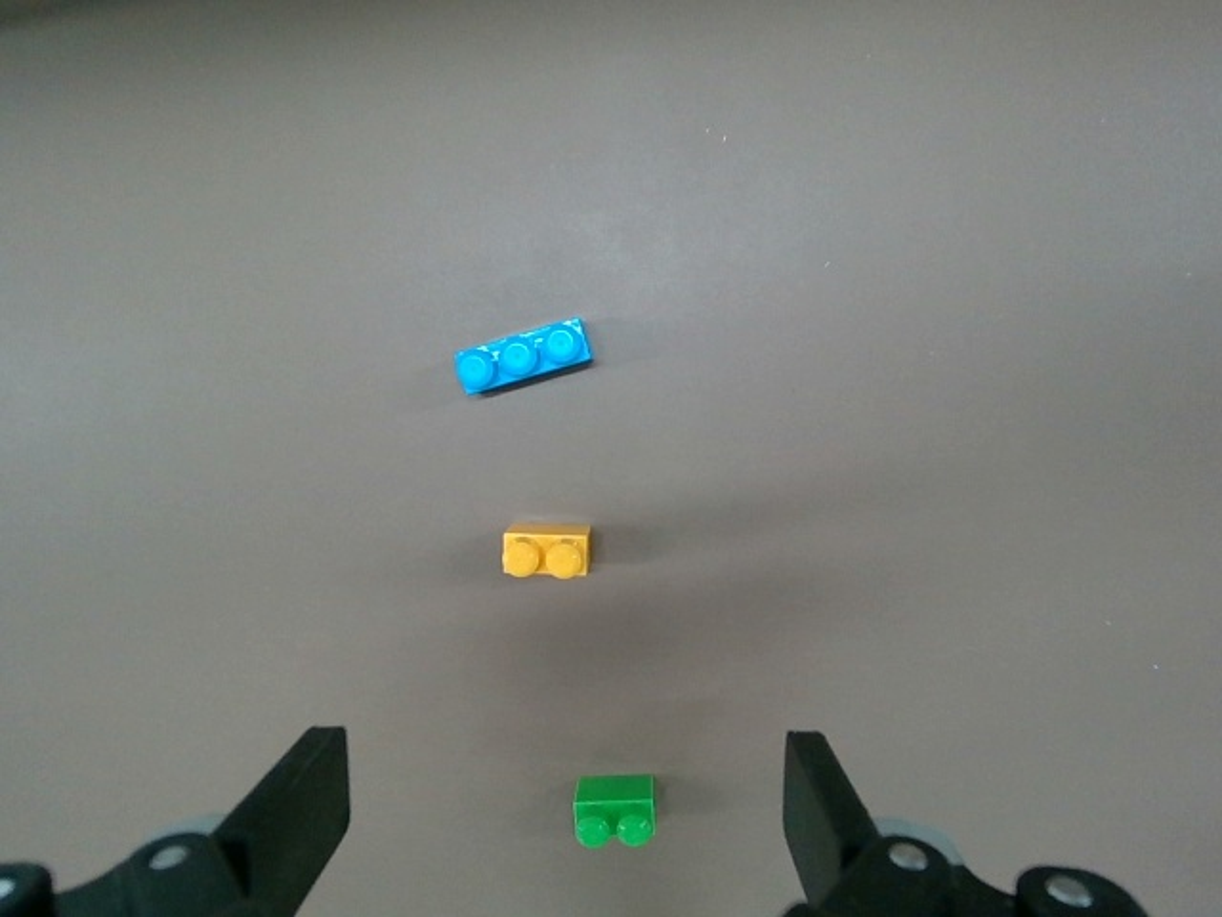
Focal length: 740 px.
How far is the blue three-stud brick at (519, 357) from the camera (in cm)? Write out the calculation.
Real size ~ 9.4 cm
Opposite edges: (459, 376), (587, 338)
Apparent size = sqrt((587 - 459)**2 + (376 - 338)**2) = 134 px
Distance = focal length * real size / apparent size = 740 * 9.4 / 134 = 51.9 cm
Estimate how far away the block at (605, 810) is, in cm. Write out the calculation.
Real size ~ 6.2 cm
Opposite edges: (573, 812), (653, 809)
Apparent size = sqrt((653 - 573)**2 + (812 - 809)**2) = 80 px
Distance = focal length * real size / apparent size = 740 * 6.2 / 80 = 57.4 cm
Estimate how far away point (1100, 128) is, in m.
0.533
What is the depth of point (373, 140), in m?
0.546
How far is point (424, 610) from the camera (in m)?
0.596
